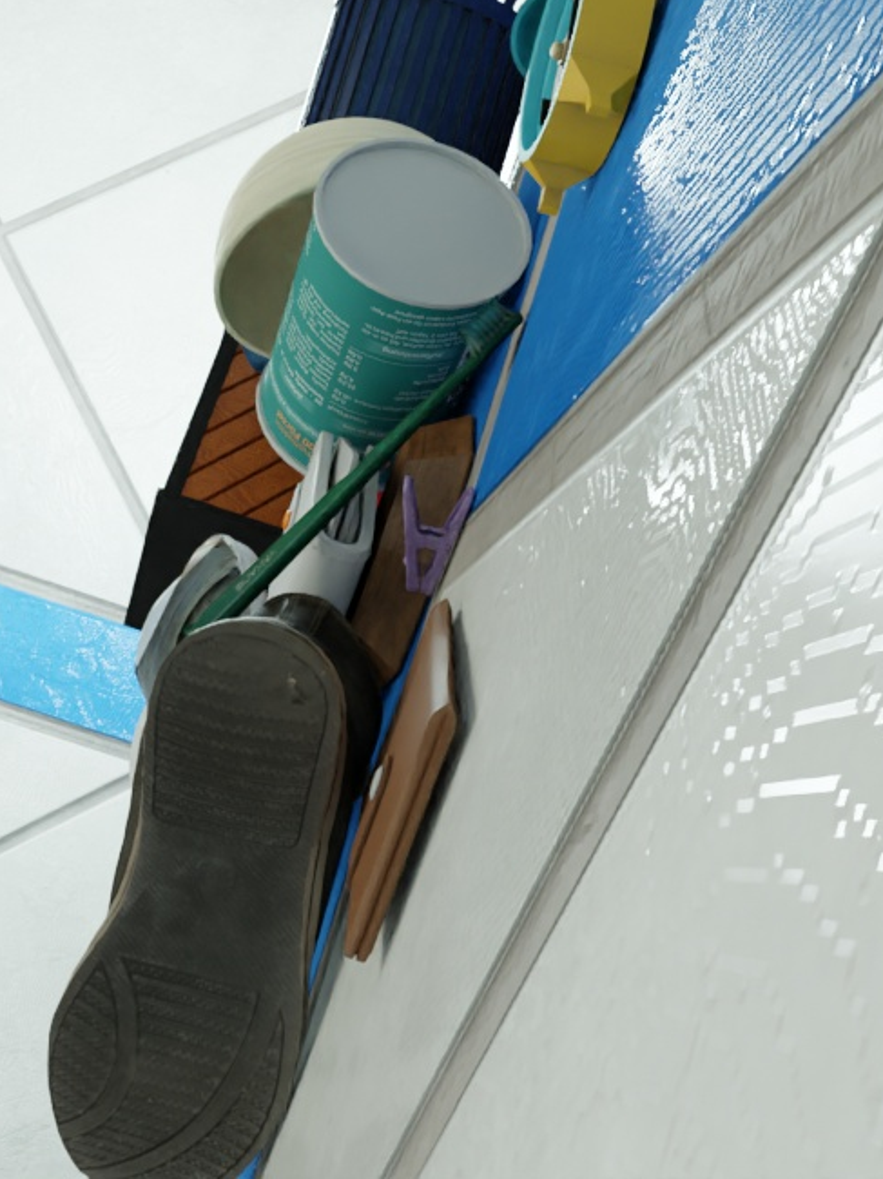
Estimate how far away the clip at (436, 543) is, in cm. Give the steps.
Opposite edges: (405, 476), (432, 596)
Physical size parallel to the image plane ≈ 4.9 cm
Apparent size = √((432 - 405)² + (596 - 476)²) = 123 px
Focal length ≈ 1660 px
Distance = focal length · physical size / apparent size = 1660 · 4.9 / 123 = 66.1 cm
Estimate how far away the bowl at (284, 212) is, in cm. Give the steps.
Opposite edges: (389, 120), (230, 337)
Physical size parallel to the image plane ≈ 14.0 cm
Apparent size = √((389 - 230)² + (337 - 120)²) = 269 px
Distance = focal length · physical size / apparent size = 1660 · 14.0 / 269 = 86.4 cm
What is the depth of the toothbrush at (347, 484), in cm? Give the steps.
Opposite edges: (512, 308), (204, 627)
Physical size parallel to the image plane ≈ 18.1 cm
Apparent size = √((512 - 204)² + (627 - 308)²) = 443 px
Distance = focal length · physical size / apparent size = 1660 · 18.1 / 443 = 67.8 cm
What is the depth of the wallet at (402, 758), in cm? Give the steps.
Opposite edges: (452, 609), (345, 956)
Physical size parallel to the image plane ≈ 11.8 cm
Apparent size = √((452 - 345)² + (956 - 609)²) = 363 px
Distance = focal length · physical size / apparent size = 1660 · 11.8 / 363 = 54.0 cm
